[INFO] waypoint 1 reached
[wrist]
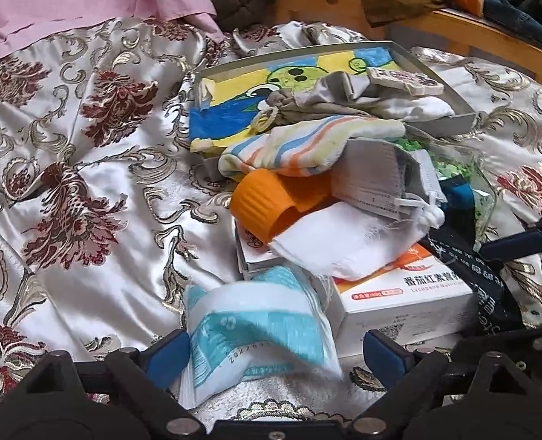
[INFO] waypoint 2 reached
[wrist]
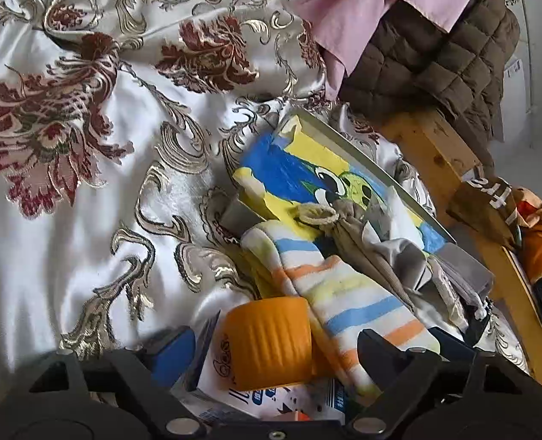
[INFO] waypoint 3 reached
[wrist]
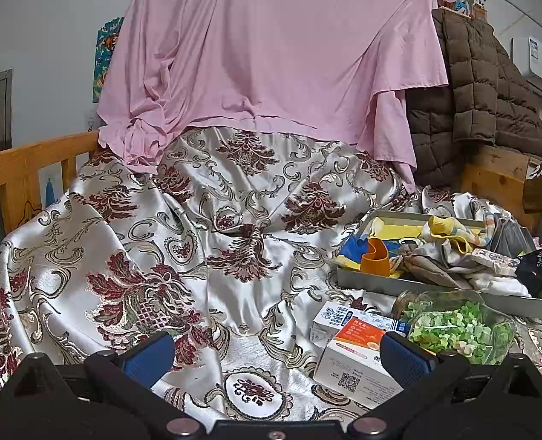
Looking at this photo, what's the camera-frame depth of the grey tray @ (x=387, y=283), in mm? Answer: around 461 millimetres
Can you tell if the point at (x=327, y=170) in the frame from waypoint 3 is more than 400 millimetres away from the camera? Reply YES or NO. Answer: YES
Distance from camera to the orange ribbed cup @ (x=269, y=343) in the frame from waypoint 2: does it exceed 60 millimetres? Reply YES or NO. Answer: YES
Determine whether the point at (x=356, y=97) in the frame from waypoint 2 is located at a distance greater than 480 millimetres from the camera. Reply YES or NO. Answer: YES
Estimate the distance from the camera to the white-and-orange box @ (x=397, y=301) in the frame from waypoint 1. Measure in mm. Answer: around 165 millimetres
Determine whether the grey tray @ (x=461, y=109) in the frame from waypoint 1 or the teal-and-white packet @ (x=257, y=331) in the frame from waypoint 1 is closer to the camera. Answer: the teal-and-white packet
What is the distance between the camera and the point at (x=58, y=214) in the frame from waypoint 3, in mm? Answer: around 529 millimetres
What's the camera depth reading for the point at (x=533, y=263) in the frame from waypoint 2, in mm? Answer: around 496 millimetres
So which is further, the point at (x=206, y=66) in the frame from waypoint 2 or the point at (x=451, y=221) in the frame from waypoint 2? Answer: the point at (x=451, y=221) in the frame from waypoint 2
